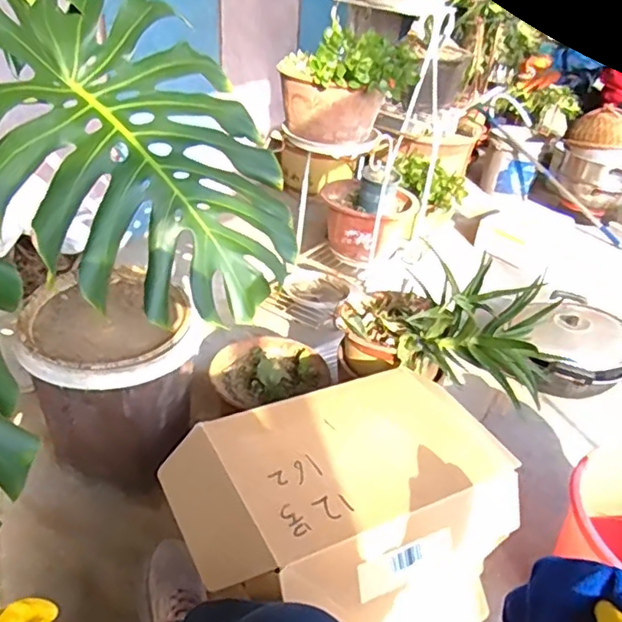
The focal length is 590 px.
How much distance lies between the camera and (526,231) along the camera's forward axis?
7.006 feet

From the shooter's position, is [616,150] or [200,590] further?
[616,150]

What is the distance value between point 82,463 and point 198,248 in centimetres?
58.5

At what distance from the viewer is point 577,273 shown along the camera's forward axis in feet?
6.44

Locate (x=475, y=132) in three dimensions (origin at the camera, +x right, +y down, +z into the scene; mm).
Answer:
(587, -637, 2110)

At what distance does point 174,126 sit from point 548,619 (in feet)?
2.23

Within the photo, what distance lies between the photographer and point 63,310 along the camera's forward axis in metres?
1.04

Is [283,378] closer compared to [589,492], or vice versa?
[589,492]

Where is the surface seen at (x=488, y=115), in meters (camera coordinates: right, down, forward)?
(0.757, -0.836, 2.521)

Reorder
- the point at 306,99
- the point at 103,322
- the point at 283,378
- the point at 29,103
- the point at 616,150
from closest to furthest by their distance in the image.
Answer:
the point at 29,103
the point at 103,322
the point at 283,378
the point at 306,99
the point at 616,150

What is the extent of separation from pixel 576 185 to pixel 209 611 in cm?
214.4

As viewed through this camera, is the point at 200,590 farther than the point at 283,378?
No

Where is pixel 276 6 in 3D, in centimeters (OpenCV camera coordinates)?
(-11.9, -106.1, 205.6)

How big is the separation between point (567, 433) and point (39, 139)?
1162mm

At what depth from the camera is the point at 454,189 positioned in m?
1.82

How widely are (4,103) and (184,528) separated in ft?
1.69

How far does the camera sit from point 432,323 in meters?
0.98

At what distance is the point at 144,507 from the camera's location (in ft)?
3.39

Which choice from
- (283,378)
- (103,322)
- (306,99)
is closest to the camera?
(103,322)

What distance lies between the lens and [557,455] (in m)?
1.27

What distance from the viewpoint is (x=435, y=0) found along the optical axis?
1.34 metres

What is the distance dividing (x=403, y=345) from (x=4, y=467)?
64.1 cm

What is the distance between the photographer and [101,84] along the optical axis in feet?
2.41
